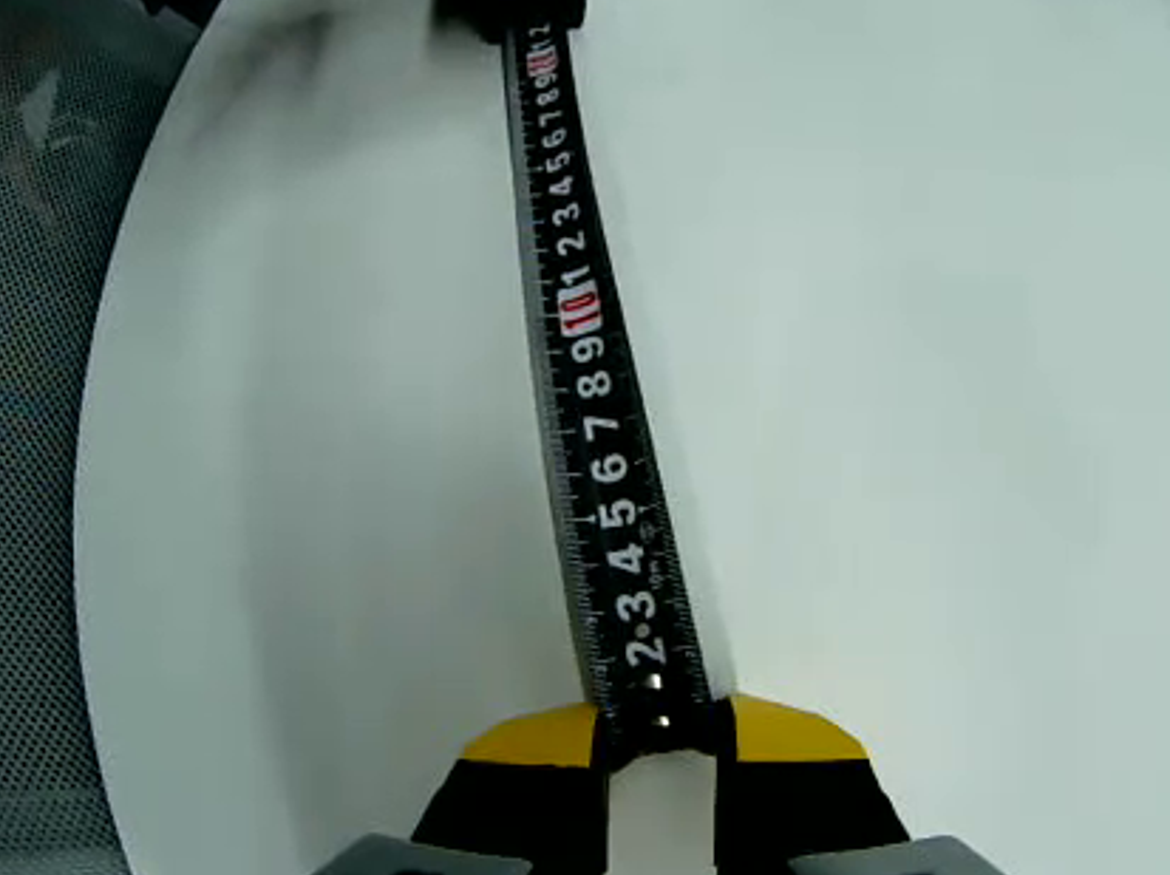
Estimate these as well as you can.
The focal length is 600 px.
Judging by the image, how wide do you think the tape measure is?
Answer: 0.021 meters
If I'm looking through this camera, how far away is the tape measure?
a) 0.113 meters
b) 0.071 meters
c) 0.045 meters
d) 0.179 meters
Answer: a
